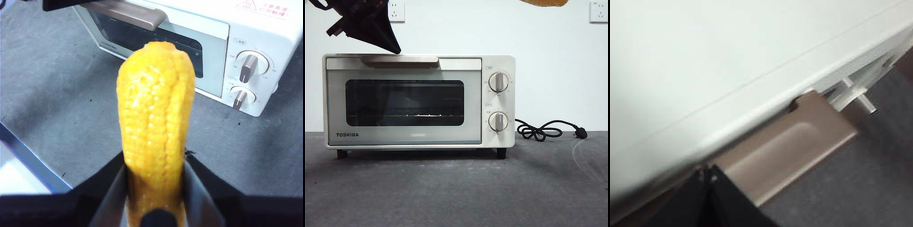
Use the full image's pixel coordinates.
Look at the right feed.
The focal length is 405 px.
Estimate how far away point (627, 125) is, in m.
0.143
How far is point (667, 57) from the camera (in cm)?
16.0
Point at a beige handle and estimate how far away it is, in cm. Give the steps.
Pixel: (795, 150)
Opposite edges: (768, 125), (804, 173)
Apparent size = √((804 − 768)² + (173 − 125)²) = 60 px
Real size ≈ 2.4 cm
Depth = focal length × real size / apparent size = 405 × 2.4 / 60 = 16.2 cm
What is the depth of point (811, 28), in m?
0.183
